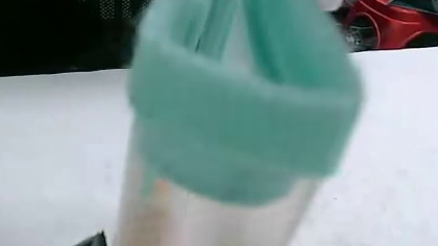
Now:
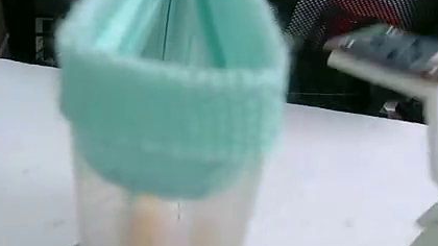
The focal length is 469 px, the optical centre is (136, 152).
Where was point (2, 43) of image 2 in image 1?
out of view
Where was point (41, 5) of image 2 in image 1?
out of view
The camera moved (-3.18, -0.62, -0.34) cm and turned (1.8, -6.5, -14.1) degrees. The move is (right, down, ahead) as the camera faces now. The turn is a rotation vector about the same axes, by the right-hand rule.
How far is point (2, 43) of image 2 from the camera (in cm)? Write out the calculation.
Same point in image 1: out of view, so can't triangulate
Depth ~ 134.7 cm
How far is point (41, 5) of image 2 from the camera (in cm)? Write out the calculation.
Same point in image 1: out of view, so can't triangulate
Depth ~ 166.9 cm
